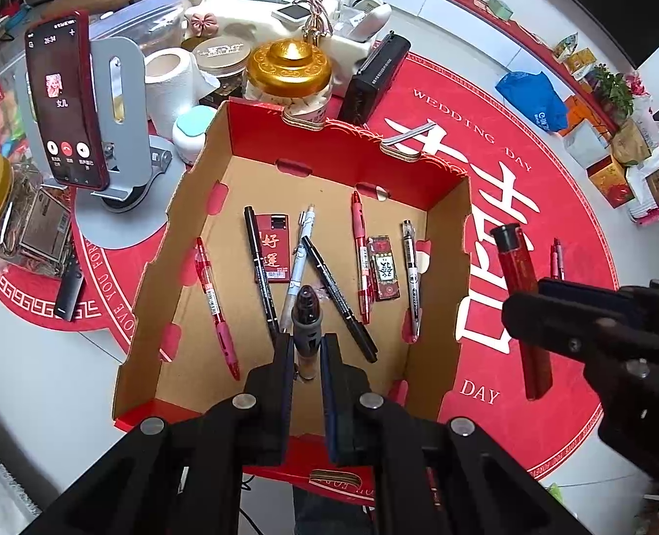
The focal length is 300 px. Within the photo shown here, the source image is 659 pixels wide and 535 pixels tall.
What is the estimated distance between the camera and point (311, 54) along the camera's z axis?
256 mm

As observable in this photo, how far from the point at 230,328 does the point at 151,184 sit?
18.6 centimetres

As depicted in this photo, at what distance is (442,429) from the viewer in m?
0.066

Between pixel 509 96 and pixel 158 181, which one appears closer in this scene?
pixel 158 181

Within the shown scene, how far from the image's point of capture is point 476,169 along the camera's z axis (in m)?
0.407

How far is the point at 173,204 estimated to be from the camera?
0.208m

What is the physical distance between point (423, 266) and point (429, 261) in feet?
0.033

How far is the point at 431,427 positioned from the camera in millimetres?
68

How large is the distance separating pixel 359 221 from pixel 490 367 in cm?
24.2

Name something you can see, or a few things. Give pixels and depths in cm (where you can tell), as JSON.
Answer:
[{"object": "pen", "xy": [307, 321]}, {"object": "cardboard tray", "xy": [447, 248], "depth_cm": 28.3}]

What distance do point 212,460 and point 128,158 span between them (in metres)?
0.232

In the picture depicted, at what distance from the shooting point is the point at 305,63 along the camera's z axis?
0.254 meters

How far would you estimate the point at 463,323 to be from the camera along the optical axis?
0.328m

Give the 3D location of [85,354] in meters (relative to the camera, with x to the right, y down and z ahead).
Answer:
(-0.672, 0.246, 0.608)

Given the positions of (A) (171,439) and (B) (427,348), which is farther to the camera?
(B) (427,348)

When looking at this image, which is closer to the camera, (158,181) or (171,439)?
(171,439)

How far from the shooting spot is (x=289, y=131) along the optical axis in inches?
10.47

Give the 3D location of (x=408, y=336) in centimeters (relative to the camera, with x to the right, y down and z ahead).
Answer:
(8.3, 7.2, 30.2)
